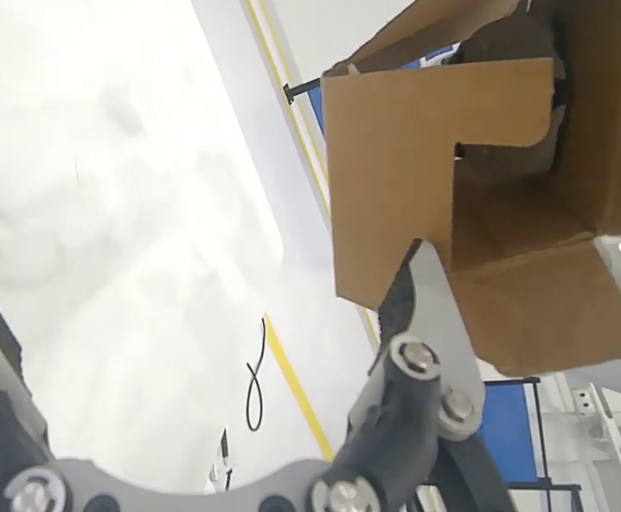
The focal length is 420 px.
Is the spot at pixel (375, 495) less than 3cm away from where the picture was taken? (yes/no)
No
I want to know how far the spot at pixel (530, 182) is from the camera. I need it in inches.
6.9in
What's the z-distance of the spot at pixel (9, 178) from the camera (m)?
0.219m
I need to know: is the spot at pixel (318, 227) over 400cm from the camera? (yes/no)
No
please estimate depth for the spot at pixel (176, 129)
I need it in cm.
42.6cm
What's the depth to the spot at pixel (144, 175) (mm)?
359mm
